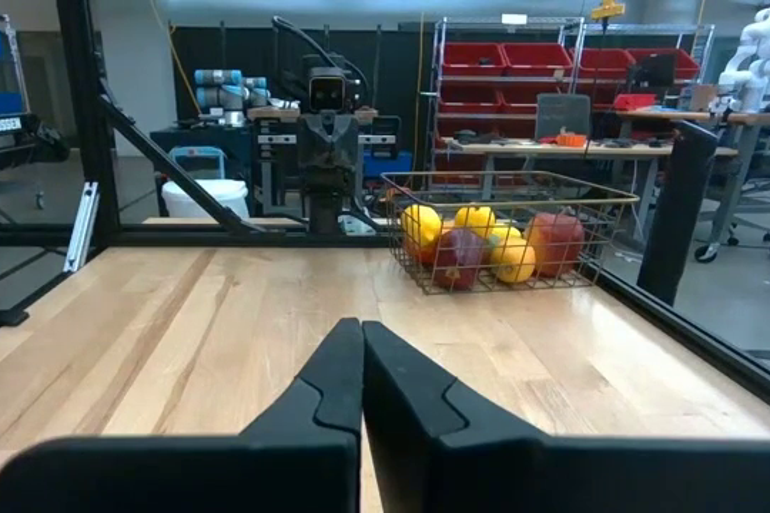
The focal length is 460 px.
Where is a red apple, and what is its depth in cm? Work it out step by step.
Position in the image: (462, 244)
Endpoints: (453, 289), (465, 229)
Size in the image = √((465 − 453)² + (289 − 229)²) = 61 px
Real size ≈ 8.1 cm
Depth = focal length × real size / size in the image = 460 × 8.1 / 61 = 61.1 cm
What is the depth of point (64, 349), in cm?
45.4
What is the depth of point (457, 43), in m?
4.17
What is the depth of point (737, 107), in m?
2.92
